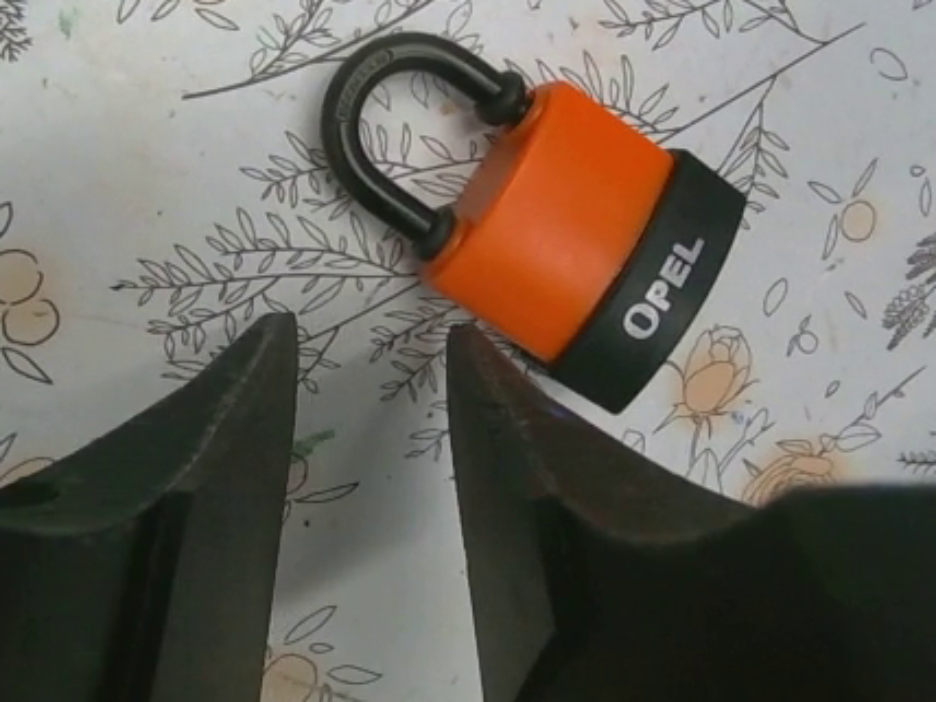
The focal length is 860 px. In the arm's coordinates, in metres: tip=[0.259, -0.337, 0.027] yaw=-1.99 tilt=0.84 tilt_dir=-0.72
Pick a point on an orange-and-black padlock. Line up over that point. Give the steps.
Orange-and-black padlock: at (585, 239)
Going straight down, the gripper lands at: (358, 334)
Offset right in the picture ≈ 0.031 m
Offset up in the picture ≈ 0.018 m
Picture right, in the arm's axes = (cos(yaw), sin(yaw)) = (cos(-1.99), sin(-1.99)) = (-0.407, -0.913)
Picture up, in the arm's axes = (-sin(yaw), cos(yaw)) = (0.913, -0.407)
Move = offset right × picture right + offset up × picture up = 0.031 × (-0.407, -0.913) + 0.018 × (0.913, -0.407) = (0.004, -0.036) m
Goal = tip + move = (0.259, -0.337) + (0.004, -0.036) = (0.263, -0.373) m
Distance to move = √(0.004² + (-0.036)²) = 0.036 m
Already lined up (within 0.02 m)? 0.036 ≥ 0.02, so no
